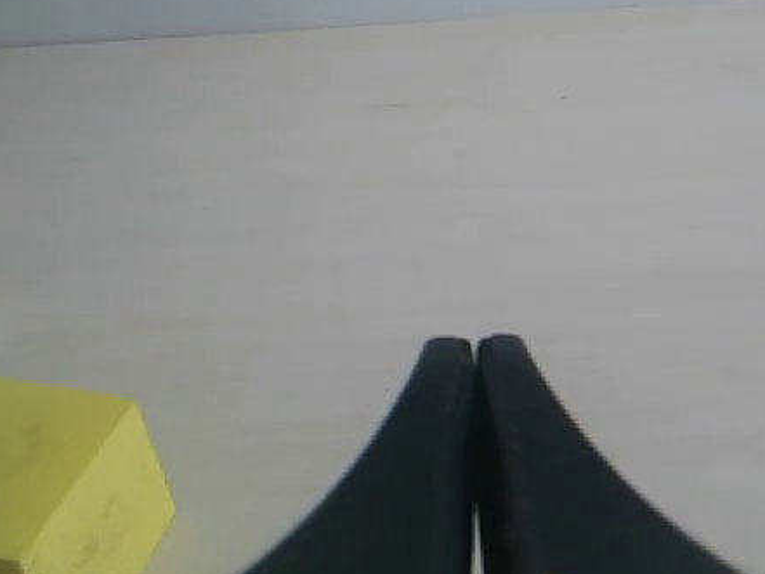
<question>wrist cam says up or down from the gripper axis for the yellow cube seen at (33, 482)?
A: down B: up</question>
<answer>A</answer>
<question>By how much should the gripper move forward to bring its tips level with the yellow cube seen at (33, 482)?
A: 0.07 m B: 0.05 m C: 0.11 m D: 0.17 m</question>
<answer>C</answer>
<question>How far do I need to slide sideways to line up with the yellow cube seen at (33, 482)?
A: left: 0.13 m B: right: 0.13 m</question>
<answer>A</answer>
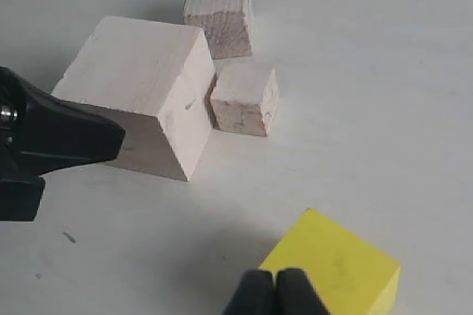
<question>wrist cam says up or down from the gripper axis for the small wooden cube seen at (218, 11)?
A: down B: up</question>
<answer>B</answer>
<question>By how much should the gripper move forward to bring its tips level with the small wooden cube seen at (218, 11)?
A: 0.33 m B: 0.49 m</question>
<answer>A</answer>
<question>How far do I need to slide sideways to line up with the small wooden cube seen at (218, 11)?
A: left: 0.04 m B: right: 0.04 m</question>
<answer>A</answer>
